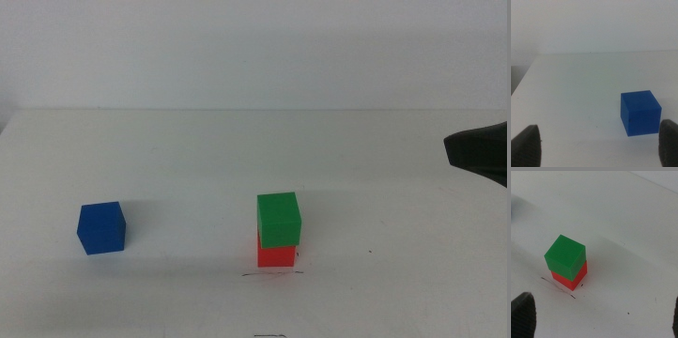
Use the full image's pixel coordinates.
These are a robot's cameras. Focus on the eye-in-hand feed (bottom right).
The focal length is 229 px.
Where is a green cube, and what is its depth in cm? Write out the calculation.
Location: (565, 254)
Endpoints: (549, 248), (582, 265)
Apparent span = √((582 - 549)² + (265 - 248)²) = 37 px
True span ≈ 6.6 cm
Distance = focal length × true span / apparent span = 229 × 6.6 / 37 = 40.8 cm
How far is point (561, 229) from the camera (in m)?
0.542
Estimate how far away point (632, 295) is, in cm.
44.5
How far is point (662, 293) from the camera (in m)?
0.447
